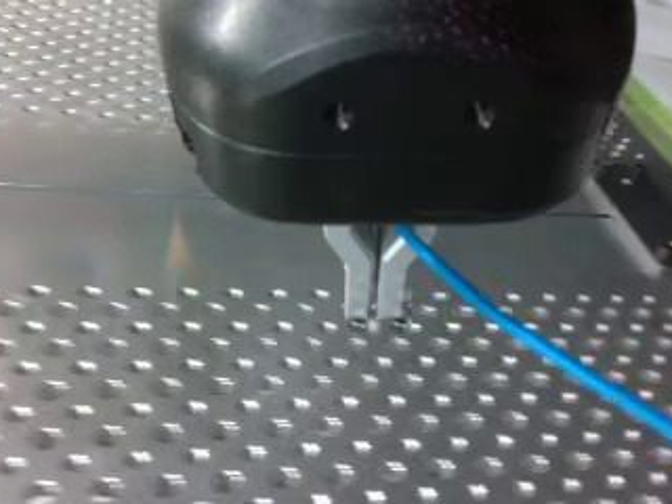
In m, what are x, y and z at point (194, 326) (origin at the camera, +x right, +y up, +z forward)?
(-0.060, -0.032, 0.268)

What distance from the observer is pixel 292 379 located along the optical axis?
25.7 cm

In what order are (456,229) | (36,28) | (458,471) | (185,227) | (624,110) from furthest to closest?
(624,110)
(36,28)
(456,229)
(185,227)
(458,471)

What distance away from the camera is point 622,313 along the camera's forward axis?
0.33 meters

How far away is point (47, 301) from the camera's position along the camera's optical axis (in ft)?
0.85

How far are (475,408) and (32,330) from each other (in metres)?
0.18

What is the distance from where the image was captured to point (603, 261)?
1.183 feet

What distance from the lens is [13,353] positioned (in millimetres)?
239

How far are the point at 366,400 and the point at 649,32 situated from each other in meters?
0.63

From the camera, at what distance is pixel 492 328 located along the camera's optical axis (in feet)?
1.00

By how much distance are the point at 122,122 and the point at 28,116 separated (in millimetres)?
49

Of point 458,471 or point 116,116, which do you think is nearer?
point 458,471

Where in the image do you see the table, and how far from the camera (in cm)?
(85, 418), 22.5 cm

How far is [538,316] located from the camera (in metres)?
0.32

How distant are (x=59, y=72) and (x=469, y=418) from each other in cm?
31.3

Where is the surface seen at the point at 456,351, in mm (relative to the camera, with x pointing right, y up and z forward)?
(54, -45, 286)

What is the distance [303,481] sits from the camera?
8.83 inches

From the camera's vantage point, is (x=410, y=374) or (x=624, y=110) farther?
(x=624, y=110)
